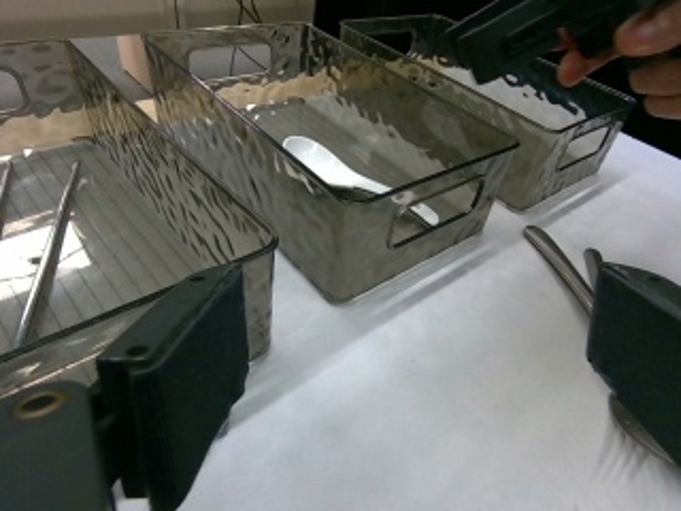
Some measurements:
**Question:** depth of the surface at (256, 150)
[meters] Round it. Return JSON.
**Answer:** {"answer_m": 0.28}

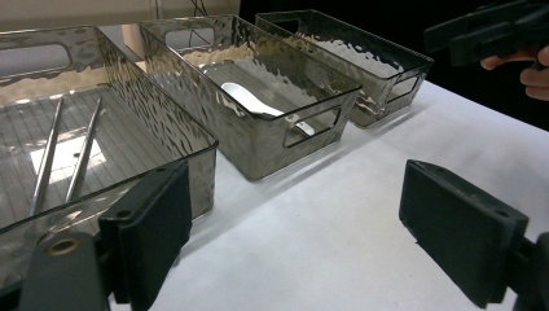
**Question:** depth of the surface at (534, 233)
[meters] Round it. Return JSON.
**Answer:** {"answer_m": 0.29}

